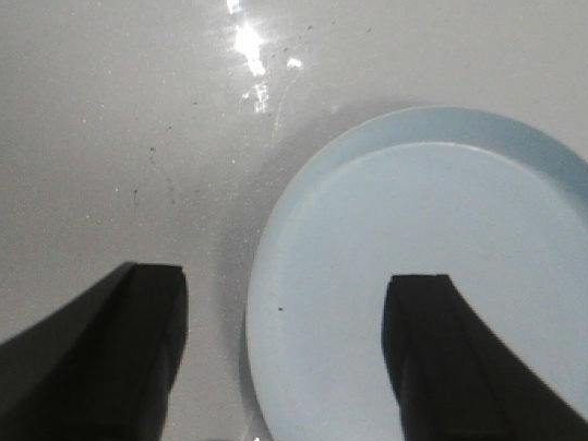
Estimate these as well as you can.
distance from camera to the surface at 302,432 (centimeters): 22.8
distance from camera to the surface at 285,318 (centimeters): 23.5
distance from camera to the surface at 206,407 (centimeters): 22.6
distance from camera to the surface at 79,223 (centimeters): 23.2
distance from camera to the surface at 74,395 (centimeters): 7.7
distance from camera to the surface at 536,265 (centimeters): 25.4
